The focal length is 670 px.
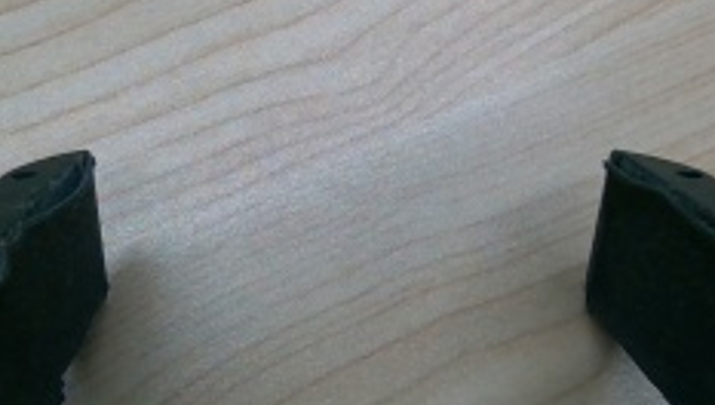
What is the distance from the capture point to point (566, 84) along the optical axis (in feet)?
0.402

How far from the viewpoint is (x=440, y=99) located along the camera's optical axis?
11.9 cm

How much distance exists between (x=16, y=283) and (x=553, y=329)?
0.076 meters

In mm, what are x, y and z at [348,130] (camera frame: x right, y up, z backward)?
(-2, 12, -115)

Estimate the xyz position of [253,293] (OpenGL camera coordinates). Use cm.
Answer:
(-1.6, -1.4, -10.1)

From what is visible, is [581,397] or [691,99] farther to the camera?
[691,99]

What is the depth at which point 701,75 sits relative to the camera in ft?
0.414

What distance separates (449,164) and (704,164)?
1.73 inches

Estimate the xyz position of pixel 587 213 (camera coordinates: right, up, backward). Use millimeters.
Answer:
(37, -2, -112)

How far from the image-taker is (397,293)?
10.3 cm

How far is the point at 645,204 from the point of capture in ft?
0.277

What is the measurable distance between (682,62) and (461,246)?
57 mm

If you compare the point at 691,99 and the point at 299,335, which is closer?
the point at 299,335

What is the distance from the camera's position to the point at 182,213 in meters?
0.105

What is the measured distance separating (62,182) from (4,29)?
5.5 centimetres

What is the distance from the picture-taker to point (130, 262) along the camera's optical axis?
0.101 m

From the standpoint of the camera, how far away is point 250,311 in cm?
10.0

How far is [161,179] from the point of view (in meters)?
0.107

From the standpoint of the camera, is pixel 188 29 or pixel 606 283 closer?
pixel 606 283

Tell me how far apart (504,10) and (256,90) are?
0.163 feet

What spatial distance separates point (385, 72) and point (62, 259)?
2.60 inches
